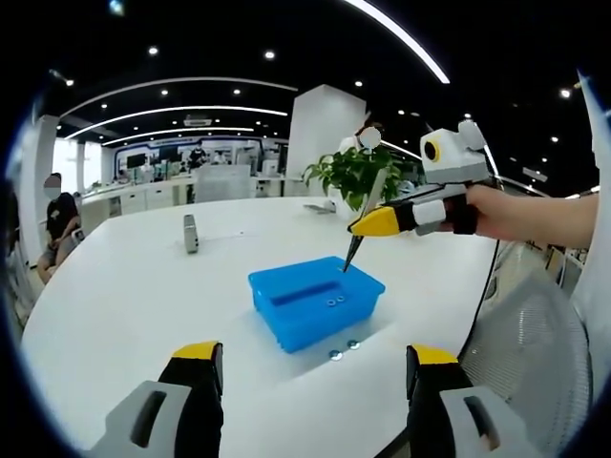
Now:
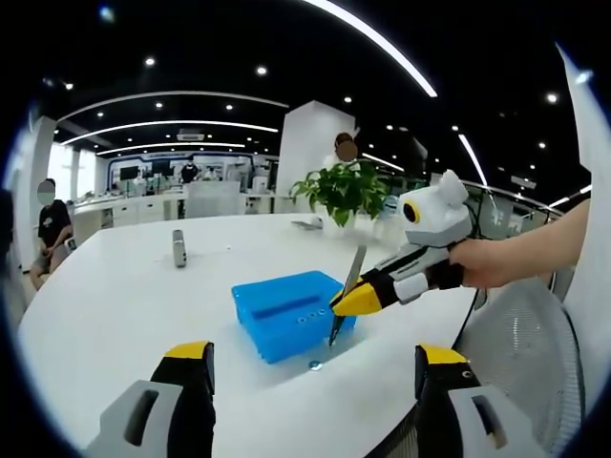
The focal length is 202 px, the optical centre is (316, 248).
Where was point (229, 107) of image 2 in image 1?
[237, 91]
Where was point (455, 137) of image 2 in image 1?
hidden
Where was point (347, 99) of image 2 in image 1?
[359, 83]
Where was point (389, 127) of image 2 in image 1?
[401, 112]
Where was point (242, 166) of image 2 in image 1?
[252, 150]
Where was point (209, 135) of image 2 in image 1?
[217, 120]
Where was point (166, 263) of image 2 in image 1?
[177, 250]
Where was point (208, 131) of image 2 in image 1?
[216, 116]
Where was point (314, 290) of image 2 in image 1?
[332, 276]
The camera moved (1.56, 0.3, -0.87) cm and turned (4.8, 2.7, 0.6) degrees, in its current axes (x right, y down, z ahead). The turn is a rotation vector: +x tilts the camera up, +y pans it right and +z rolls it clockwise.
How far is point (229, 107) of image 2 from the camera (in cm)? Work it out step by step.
Same point in image 1: (237, 91)
Lens distortion: too large to triangulate
Depth ~ 309.4 cm
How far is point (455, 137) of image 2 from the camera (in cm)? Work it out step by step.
Same point in image 1: hidden, so can't triangulate
Depth ~ 281.3 cm
